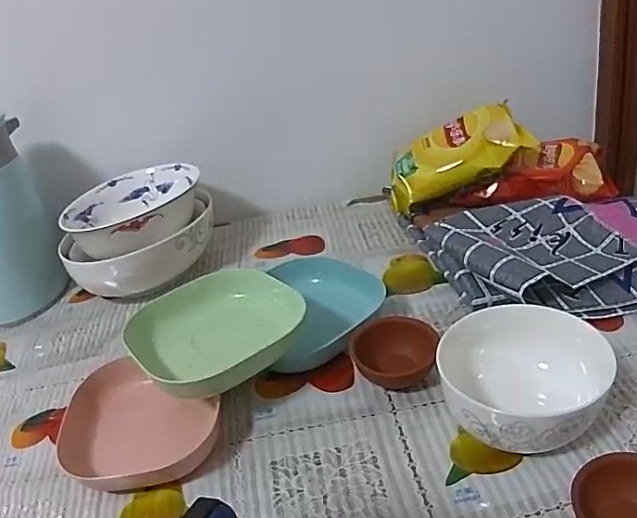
Quick one: the spot at (353, 511) or the spot at (145, 132), which is farther out from the camera?
Answer:
the spot at (145, 132)
In terms of distance to the camera, which is greater: the spot at (11, 319) or the spot at (431, 336)?
Answer:
the spot at (11, 319)
distance camera the spot at (475, 327)
No need to be exact.
Answer:
41 centimetres
Along the viewing direction, how far away is the spot at (231, 372)? No need to be exact.
Answer:
40 centimetres
